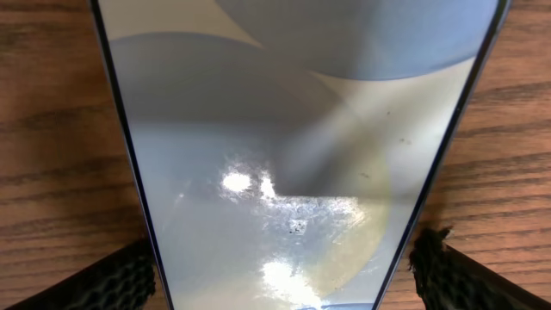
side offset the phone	0.4 cm to the right
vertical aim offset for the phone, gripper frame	5.6 cm up
